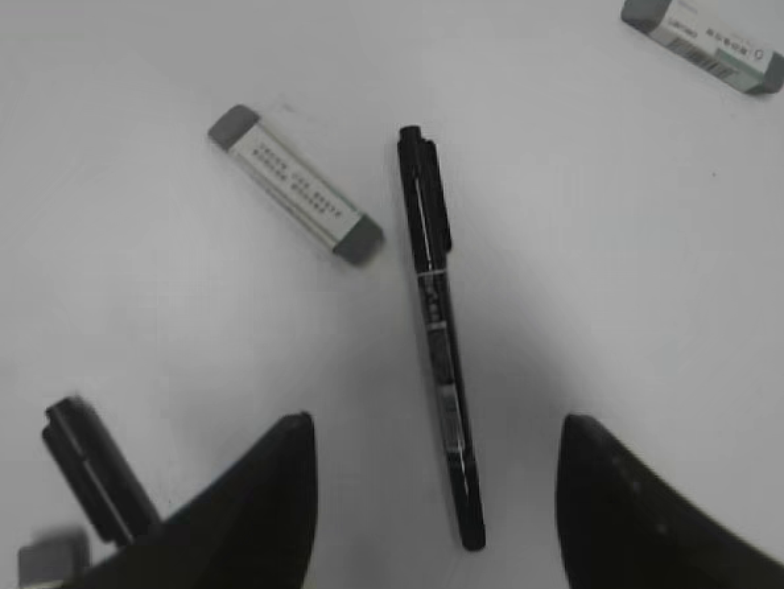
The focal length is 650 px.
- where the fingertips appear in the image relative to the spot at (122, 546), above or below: above
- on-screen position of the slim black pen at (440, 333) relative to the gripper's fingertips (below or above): above
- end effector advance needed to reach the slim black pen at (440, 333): 0.092 m
